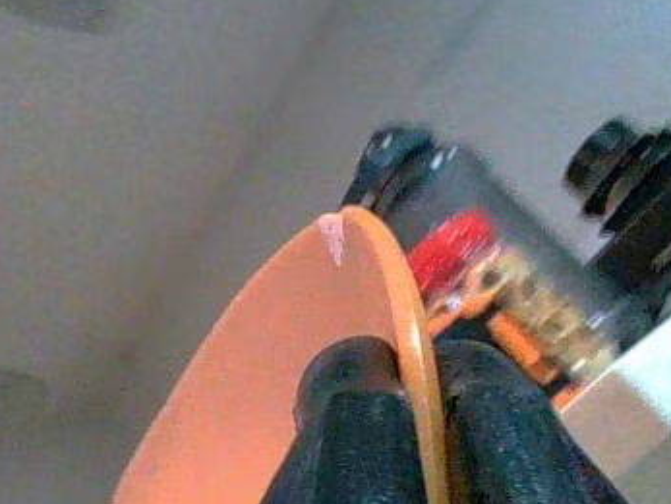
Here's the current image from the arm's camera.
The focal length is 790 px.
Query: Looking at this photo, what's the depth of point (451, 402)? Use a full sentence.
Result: The camera sees point (451, 402) at a depth of 7.8 cm.
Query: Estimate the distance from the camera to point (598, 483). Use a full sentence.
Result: The distance from the camera to point (598, 483) is 6.9 cm.
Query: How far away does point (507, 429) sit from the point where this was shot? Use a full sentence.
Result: From the viewpoint of this photo, point (507, 429) is 7.0 cm away.
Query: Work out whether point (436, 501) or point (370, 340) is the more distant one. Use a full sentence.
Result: Checking point (436, 501) against point (370, 340), the farther from the camera turns out to be point (370, 340).
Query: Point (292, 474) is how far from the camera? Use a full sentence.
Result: Looking through the camera, point (292, 474) is about 6.7 cm away.
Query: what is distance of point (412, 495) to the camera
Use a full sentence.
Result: By my estimate, point (412, 495) is 6.5 cm from the camera.
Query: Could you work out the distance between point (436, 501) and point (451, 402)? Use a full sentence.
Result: In the real scene, point (436, 501) and point (451, 402) are separated by 1.3 cm, point to point.
